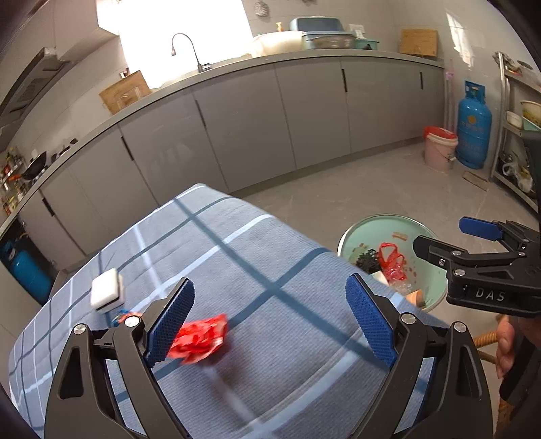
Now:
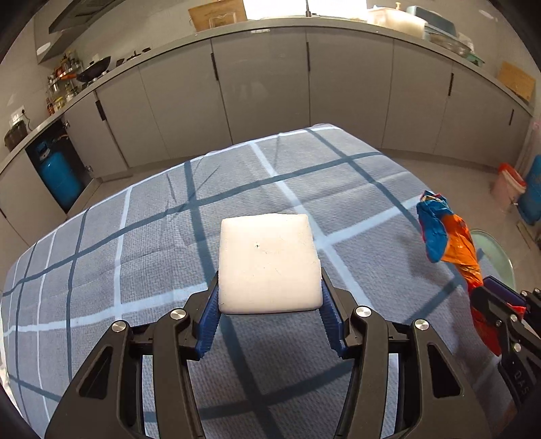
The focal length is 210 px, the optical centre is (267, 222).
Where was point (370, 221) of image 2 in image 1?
[192, 265]
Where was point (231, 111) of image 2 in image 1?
[153, 185]
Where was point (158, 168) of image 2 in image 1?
hidden
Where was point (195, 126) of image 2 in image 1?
[128, 205]
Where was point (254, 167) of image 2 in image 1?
[133, 246]
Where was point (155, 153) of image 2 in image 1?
[104, 238]
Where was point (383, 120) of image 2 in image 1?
[288, 143]
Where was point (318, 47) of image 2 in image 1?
[206, 101]
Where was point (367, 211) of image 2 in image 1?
[192, 257]
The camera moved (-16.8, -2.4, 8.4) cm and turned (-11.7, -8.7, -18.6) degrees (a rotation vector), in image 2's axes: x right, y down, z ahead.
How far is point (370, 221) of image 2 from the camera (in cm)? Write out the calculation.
Match in image 1: (192, 265)
Lens distortion: too large to triangulate
Estimated depth ≈ 19.5 cm
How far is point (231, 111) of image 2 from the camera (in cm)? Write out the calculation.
Match in image 1: (153, 185)
Lens distortion: too large to triangulate
Estimated depth ≈ 94.9 cm
